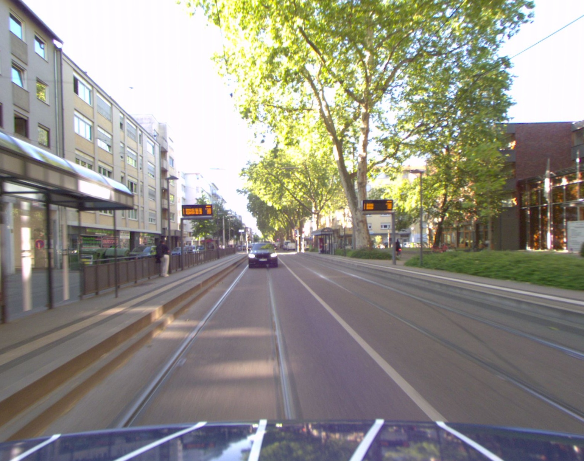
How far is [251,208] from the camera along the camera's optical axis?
74563 millimetres

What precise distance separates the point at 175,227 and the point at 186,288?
4194 cm

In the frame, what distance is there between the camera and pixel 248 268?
22963 millimetres

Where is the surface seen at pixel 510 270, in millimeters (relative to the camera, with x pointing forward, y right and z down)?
(11014, 6555, 1255)

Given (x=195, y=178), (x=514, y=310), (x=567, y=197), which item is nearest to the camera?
(x=514, y=310)

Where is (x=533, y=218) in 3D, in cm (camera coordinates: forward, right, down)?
(3870, 2514, -112)

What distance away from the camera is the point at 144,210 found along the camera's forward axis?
3738cm

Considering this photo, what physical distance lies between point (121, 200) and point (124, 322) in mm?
3007

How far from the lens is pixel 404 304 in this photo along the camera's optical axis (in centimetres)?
927

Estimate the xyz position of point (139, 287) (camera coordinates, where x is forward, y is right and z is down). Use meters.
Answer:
(11.45, -5.33, 1.98)

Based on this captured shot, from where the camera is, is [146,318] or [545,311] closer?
[146,318]

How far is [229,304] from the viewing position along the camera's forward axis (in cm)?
961

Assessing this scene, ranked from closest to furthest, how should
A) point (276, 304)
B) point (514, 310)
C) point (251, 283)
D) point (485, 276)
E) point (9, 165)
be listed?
point (9, 165) < point (514, 310) < point (276, 304) < point (485, 276) < point (251, 283)

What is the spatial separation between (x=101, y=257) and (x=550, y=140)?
146 feet

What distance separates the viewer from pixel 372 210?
1885cm

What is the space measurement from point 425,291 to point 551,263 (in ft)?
12.1

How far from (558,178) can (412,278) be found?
2995 centimetres

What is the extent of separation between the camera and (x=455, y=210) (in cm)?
3489

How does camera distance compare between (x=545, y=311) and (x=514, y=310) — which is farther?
(x=514, y=310)

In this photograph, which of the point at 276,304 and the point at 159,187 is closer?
the point at 276,304

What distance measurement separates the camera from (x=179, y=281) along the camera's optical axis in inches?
496

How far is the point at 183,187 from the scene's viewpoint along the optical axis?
70042 millimetres

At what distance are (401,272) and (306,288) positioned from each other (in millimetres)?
4508
